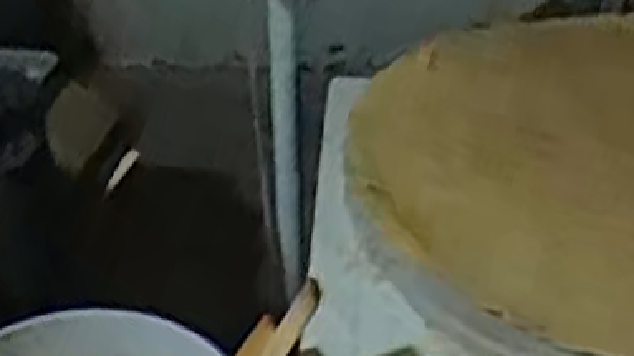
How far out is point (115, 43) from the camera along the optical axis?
2.895m

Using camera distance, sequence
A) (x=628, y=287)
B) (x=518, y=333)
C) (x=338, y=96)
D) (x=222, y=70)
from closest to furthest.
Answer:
(x=518, y=333) → (x=628, y=287) → (x=338, y=96) → (x=222, y=70)

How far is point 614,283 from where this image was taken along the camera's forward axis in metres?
1.092

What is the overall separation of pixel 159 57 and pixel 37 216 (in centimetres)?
167.7

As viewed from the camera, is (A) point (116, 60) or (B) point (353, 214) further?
(A) point (116, 60)

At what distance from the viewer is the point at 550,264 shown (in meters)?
1.102

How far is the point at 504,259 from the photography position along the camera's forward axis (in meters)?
1.111

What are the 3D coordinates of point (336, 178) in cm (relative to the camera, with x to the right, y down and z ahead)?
(2.0, 0.0, 115.7)

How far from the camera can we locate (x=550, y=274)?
43.48 inches

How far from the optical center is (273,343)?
0.930 m

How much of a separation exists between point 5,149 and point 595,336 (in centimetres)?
60.5

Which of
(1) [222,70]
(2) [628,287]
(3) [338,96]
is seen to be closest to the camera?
(2) [628,287]

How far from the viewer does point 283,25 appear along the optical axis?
1411mm

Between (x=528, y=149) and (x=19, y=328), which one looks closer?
(x=19, y=328)

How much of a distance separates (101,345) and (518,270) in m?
0.401

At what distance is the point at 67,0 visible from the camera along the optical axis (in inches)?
112.16

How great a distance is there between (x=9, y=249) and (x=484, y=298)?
1.598ft

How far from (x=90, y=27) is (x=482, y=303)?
1.974 metres

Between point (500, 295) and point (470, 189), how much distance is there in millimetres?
124

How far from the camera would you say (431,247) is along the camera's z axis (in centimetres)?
112.9

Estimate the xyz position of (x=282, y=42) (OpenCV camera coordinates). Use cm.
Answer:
(-4.3, -16.9, 142.1)

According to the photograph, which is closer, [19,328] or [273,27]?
[19,328]

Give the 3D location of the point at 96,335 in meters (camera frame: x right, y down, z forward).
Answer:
(-0.198, 0.141, 1.016)
